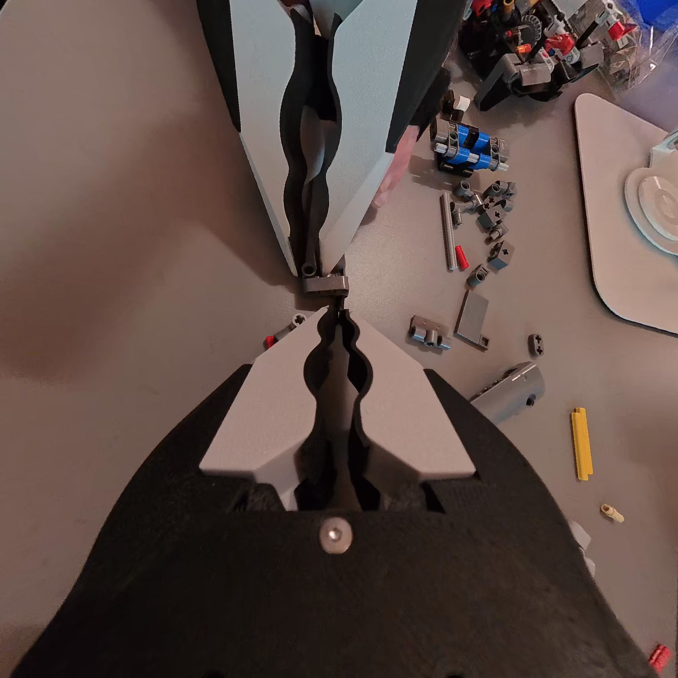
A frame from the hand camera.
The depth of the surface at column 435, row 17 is 8.7 cm.
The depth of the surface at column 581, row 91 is 27.4 cm.
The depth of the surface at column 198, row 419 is 7.5 cm.
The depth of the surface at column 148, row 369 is 12.5 cm.
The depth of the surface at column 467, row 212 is 19.8 cm.
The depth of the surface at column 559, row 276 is 21.0 cm.
